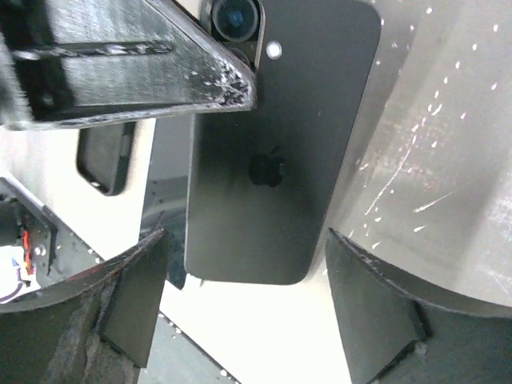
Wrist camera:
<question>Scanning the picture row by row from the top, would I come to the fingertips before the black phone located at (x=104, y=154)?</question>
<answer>no</answer>
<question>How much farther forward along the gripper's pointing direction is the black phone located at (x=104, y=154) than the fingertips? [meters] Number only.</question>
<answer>0.144</answer>
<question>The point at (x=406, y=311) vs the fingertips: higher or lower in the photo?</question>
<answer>lower</answer>
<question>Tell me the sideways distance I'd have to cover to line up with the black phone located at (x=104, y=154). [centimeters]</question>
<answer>14.3 to the left</answer>
